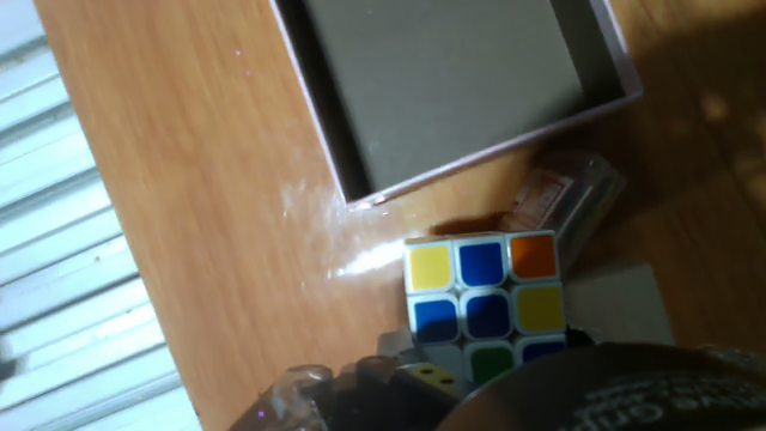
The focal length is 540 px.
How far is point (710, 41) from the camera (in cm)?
30.8
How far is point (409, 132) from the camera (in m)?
0.320
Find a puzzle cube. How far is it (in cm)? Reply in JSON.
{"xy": [485, 304], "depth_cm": 16.5}
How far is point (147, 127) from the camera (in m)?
0.336
